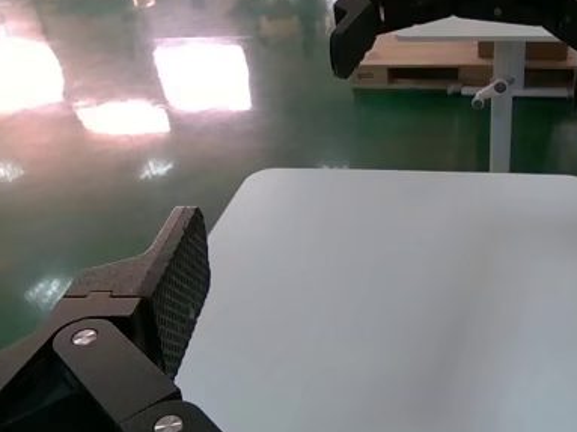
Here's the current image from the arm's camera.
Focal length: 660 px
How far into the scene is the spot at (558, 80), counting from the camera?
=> Roughly 262.1cm.
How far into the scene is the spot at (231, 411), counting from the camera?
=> Roughly 66.5cm.
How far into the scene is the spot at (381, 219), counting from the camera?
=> Roughly 91.0cm.
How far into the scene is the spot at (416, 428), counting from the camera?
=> Roughly 63.3cm.
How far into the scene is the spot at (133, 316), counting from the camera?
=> Roughly 11.9cm.
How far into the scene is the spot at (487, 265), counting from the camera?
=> Roughly 81.9cm.
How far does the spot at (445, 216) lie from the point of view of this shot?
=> Roughly 90.7cm.
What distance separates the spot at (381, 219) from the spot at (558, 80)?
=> Roughly 206.3cm.
